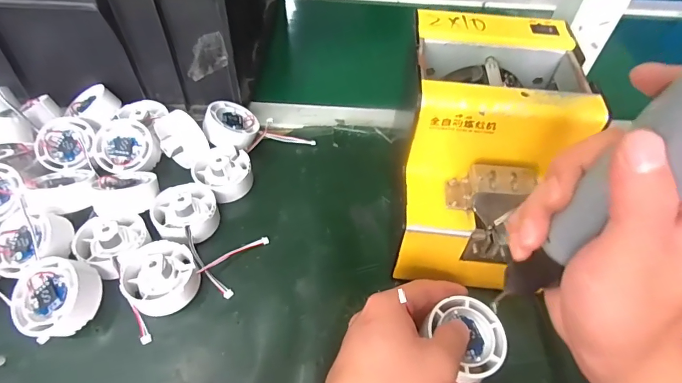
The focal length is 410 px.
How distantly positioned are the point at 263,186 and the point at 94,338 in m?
0.187

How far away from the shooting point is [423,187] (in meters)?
0.302

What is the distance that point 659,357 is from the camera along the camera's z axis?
0.178 meters

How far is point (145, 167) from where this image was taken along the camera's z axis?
390 mm

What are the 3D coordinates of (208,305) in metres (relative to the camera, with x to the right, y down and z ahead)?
(-0.105, 0.091, 0.326)

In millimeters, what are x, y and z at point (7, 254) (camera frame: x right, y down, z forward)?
(-263, 50, 323)

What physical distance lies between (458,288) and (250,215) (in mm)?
198

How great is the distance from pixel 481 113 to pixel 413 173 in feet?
0.216

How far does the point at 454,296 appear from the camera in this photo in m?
0.294

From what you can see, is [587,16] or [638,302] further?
[587,16]

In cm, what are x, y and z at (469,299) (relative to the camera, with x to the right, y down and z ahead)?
(9.3, 7.8, 29.4)

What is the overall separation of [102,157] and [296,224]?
0.646ft

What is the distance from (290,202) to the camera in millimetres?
393

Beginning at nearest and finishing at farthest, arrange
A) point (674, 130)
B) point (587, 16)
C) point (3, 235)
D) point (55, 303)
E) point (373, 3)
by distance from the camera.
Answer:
point (674, 130)
point (55, 303)
point (3, 235)
point (587, 16)
point (373, 3)

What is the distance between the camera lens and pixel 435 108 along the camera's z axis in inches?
10.72

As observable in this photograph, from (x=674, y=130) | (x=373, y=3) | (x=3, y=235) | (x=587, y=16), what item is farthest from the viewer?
(x=373, y=3)

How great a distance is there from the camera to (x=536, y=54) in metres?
0.327

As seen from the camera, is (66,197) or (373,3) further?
(373,3)

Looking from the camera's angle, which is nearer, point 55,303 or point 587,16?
point 55,303

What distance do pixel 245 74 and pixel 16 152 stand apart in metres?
0.243

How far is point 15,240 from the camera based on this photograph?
0.325 m

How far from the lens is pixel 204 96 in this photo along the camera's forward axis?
45.7 cm

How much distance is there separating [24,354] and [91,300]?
2.38 inches
